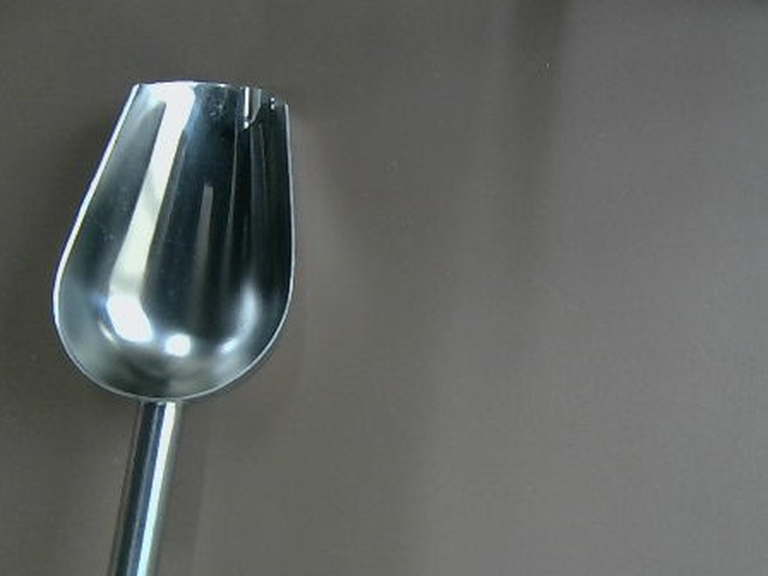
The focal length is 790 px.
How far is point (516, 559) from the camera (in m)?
0.356
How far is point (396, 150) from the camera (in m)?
0.360
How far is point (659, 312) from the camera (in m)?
0.358
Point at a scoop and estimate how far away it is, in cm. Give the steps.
Location: (182, 256)
Edge pixels: (53, 307), (229, 385)
Size in pixels = sqrt((229 - 53)^2 + (385 - 307)^2) = 193 px
Real size: about 7.7 cm
Distance = focal length * real size / size in pixels = 790 * 7.7 / 193 = 31.5 cm
